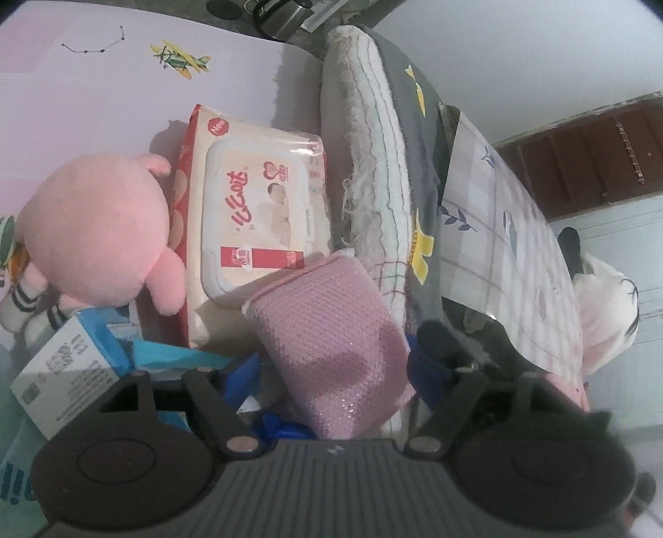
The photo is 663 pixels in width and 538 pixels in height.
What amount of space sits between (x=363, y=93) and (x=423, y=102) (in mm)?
118

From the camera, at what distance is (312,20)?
0.960 metres

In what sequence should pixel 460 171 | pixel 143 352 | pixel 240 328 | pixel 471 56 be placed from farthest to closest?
pixel 471 56
pixel 460 171
pixel 240 328
pixel 143 352

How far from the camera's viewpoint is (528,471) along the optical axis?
4.4 centimetres

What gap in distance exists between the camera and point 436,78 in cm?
158.8

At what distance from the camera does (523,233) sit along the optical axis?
17.30 inches

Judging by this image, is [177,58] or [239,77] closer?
[177,58]

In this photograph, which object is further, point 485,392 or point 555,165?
point 555,165

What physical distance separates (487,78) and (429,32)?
0.581 meters

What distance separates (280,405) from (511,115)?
2.589m

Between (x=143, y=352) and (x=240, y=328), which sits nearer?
(x=143, y=352)

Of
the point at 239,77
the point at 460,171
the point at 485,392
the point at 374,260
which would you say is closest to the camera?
the point at 485,392

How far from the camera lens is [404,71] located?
284mm

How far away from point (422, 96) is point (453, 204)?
0.450 feet

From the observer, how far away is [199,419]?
0.072 m

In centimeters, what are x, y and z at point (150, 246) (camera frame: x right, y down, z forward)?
(-8.7, -1.7, 12.8)

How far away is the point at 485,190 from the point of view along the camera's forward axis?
0.357 meters

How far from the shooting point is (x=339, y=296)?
160 millimetres

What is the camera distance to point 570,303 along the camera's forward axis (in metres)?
0.635

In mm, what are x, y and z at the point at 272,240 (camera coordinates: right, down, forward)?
(-37, -25, 178)

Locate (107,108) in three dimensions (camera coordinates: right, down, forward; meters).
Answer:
(-0.176, -0.136, 0.162)

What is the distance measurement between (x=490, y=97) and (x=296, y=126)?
2.171 metres

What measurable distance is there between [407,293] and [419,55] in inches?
72.70
